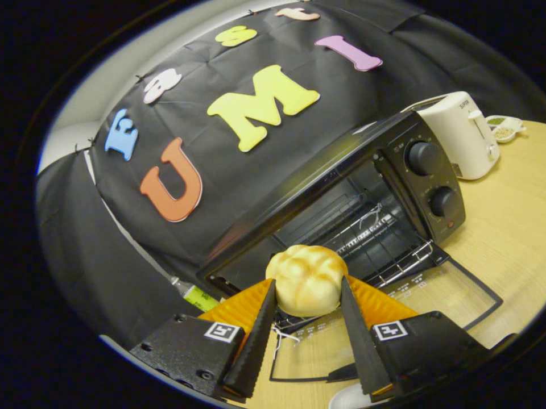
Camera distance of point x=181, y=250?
26.9 inches

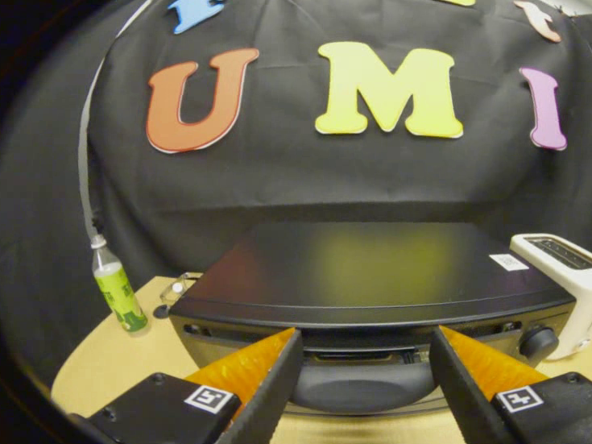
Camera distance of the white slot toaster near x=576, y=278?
6.0 inches

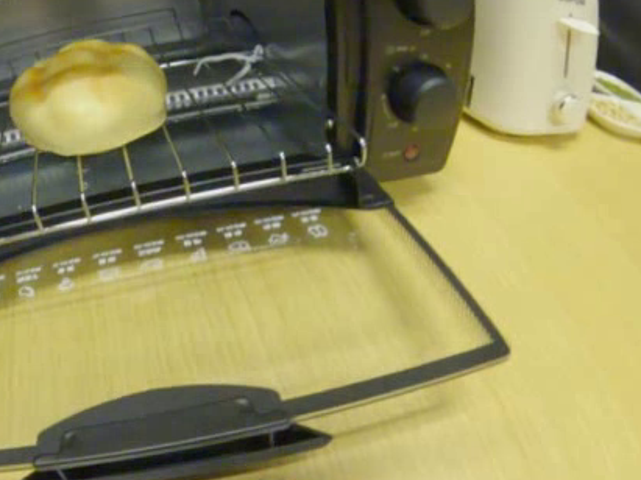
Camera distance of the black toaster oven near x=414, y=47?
9.0 inches

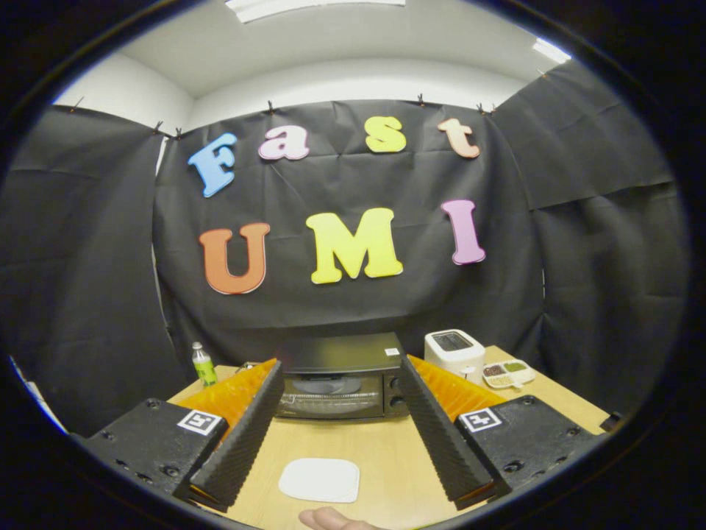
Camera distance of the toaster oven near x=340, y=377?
16.7 inches

